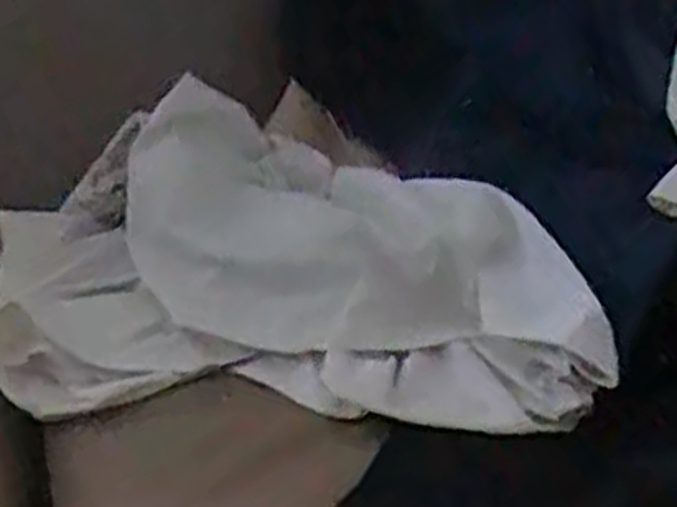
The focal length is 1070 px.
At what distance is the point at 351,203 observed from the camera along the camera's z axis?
2.194ft

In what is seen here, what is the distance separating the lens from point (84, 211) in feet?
2.521

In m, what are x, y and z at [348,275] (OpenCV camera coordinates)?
(0.006, 0.013, 0.640)

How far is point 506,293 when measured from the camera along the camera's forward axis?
0.580 metres

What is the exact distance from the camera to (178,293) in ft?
2.150

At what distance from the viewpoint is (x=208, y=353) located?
2.091 feet

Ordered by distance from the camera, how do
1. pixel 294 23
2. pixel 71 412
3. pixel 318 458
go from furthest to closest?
pixel 294 23 > pixel 71 412 > pixel 318 458

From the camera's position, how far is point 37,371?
2.064ft

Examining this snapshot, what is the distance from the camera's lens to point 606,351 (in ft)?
1.786

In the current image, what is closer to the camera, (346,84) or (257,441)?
(257,441)

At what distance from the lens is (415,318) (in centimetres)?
61.2

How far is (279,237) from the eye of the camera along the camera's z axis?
26.06 inches

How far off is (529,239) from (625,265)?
7.2 centimetres

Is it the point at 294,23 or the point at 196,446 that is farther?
the point at 294,23

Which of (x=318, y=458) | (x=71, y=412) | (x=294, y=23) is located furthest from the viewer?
(x=294, y=23)

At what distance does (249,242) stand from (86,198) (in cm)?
16.6

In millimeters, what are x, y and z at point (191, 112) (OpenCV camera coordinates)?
(-96, -92, 693)

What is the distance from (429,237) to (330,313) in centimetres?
7.4

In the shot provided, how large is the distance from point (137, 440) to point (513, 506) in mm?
216

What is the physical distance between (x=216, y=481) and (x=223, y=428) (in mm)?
48

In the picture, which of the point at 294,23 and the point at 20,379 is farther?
the point at 294,23

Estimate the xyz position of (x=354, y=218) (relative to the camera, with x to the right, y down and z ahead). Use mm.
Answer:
(10, -22, 663)

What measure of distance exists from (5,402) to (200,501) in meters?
0.170
